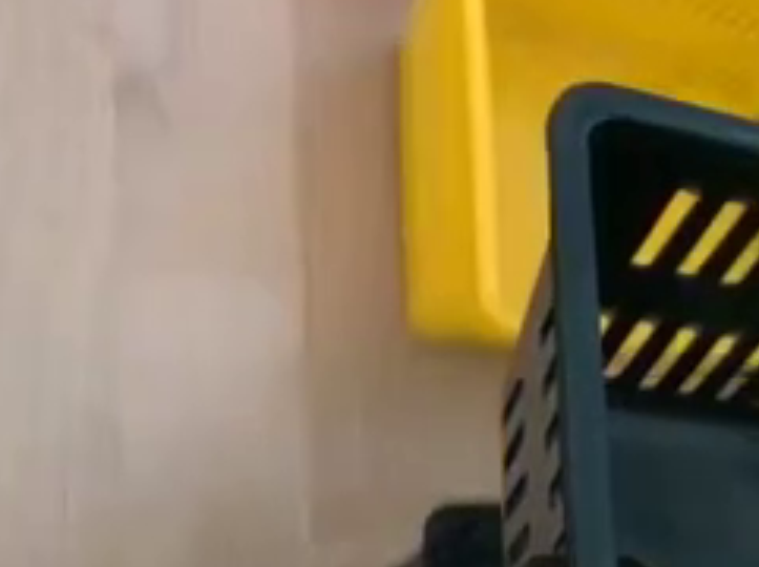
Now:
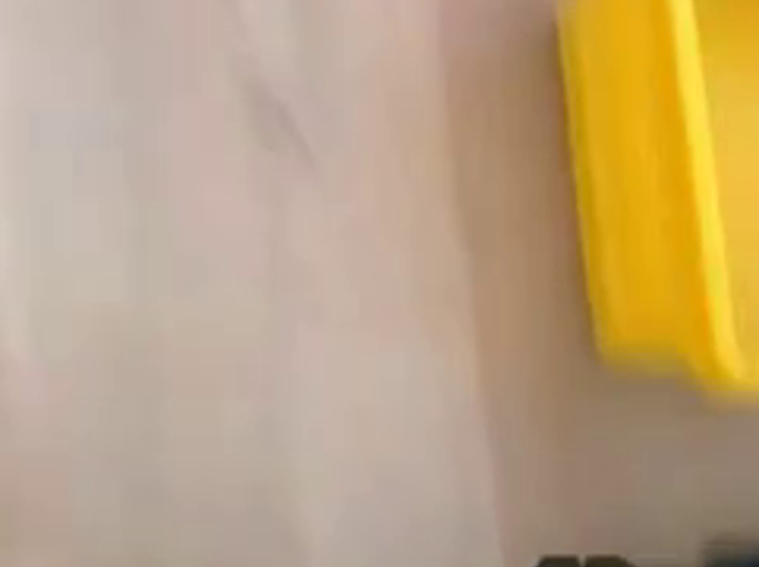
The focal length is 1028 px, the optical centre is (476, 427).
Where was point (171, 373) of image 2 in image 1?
[14, 289]
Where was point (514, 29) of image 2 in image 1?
[361, 51]
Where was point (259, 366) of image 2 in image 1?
[96, 296]
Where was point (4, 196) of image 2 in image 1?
out of view
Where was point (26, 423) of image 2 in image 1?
out of view
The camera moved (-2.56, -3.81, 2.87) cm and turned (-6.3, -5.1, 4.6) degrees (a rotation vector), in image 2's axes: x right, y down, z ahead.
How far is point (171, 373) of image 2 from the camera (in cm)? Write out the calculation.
In image 1: (14, 289)
Lens distortion: small
Without the rotation = (14, 289) rotated by (6.3, 5.1, -4.6) degrees = (99, 213)
Disparity in y = 213 − 373 = -160 px
Pixels from centre = 213 − 427 = -214 px
Depth = (focal length × move down − pixels from centre × move ahead) / disparity = (1028 × (-3.81) − (-214) × 2.87) / (-160) = (-3916.68 − (-614.18)) / (-160) = -3302.5 / (-160) = 20.6 cm
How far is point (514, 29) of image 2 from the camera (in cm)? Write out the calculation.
In image 1: (361, 51)
Lens distortion: small
Without the rotation = (361, 51) rotated by (6.3, 5.1, -4.6) degrees = (414, -72)
Disparity in y = -72 − 29 = -101 px
Pixels from centre = -72 − 427 = -499 px
Depth = (focal length × move down − pixels from centre × move ahead) / disparity = (1028 × (-3.81) − (-499) × 2.87) / (-101) = (-3916.68 − (-1432.13)) / (-101) = -2484.55 / (-101) = 24.6 cm
